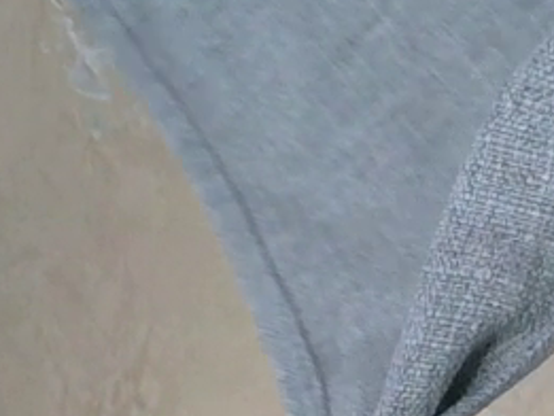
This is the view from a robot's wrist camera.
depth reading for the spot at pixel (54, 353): 350 mm
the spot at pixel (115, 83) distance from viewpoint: 294 mm
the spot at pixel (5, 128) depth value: 318 mm
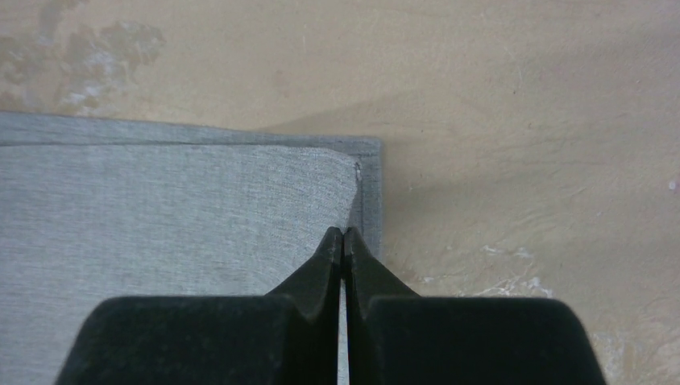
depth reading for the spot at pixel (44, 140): 210 mm
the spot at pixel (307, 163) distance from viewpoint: 196 mm
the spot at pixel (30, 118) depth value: 210 mm
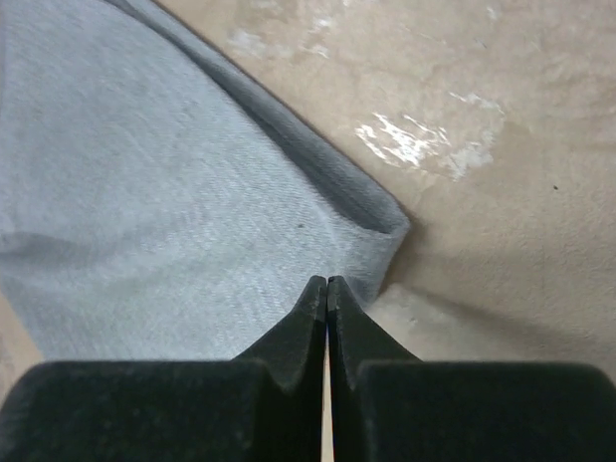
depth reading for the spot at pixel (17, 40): 259 mm
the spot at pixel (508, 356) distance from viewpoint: 136 mm
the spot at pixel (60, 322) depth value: 308 mm
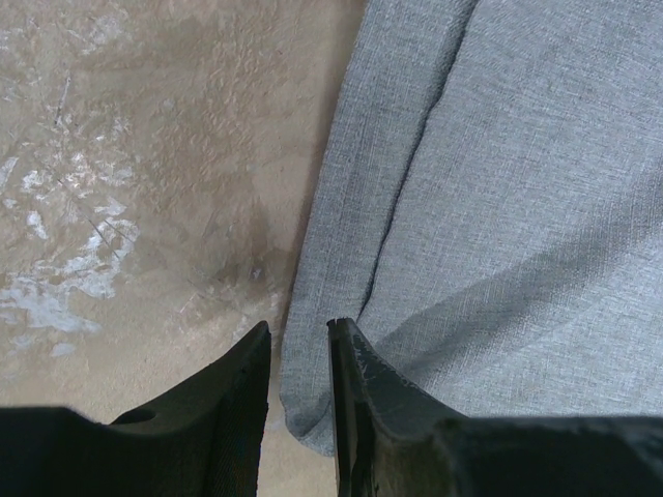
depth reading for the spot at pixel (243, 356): 108 mm
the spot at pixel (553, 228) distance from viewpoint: 184 mm
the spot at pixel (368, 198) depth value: 161 mm
